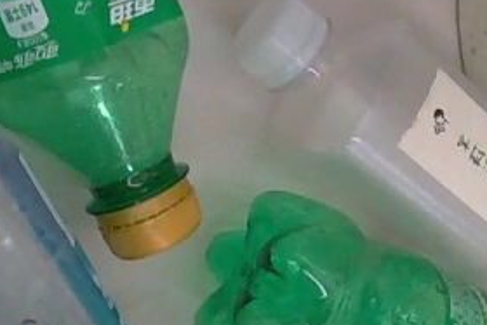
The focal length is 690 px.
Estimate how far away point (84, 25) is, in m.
0.17
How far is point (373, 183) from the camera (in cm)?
23.2
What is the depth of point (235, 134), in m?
0.26
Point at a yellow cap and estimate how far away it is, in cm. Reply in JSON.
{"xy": [143, 228], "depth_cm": 19.6}
